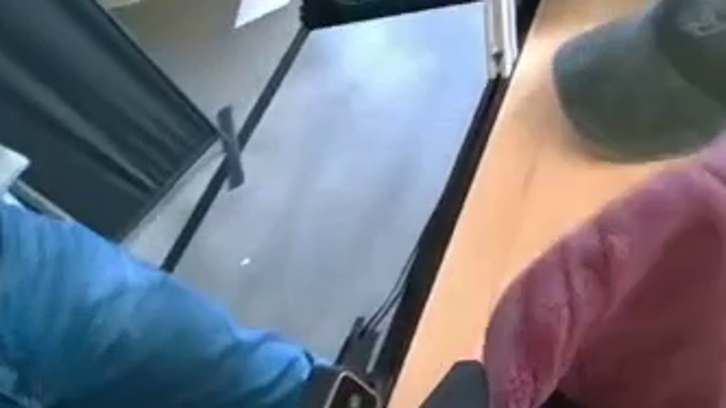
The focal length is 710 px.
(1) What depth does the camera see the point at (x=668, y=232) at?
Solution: 0.094m
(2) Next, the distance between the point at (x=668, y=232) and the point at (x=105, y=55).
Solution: 2.323m
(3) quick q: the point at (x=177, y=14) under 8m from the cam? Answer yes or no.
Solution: yes
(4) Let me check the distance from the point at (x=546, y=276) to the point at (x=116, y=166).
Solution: 2.393m
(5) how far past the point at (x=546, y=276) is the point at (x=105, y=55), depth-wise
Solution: 2.136m
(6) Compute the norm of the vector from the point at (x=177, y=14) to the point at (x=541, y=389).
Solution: 3.759m
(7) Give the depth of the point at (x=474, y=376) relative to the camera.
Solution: 0.095m
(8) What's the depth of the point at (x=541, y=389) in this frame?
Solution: 0.087m
